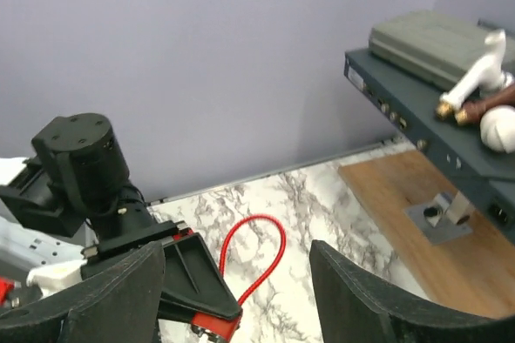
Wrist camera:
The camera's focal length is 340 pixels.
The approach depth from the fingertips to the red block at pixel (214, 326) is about 18 mm.
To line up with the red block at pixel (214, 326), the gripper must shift left.
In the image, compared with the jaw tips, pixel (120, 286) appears lower.
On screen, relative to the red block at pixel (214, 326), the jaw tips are higher.
